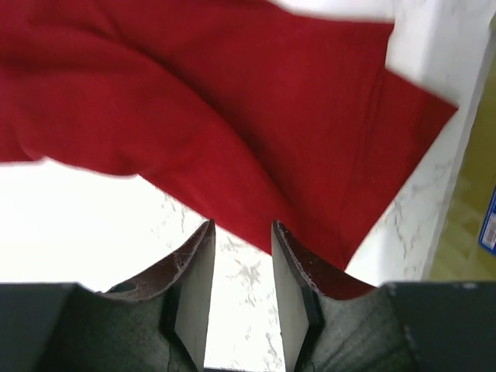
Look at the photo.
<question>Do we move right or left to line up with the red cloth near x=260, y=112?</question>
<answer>right</answer>
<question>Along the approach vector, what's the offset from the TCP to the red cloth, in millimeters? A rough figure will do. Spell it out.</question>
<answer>one hundred ten millimetres</answer>
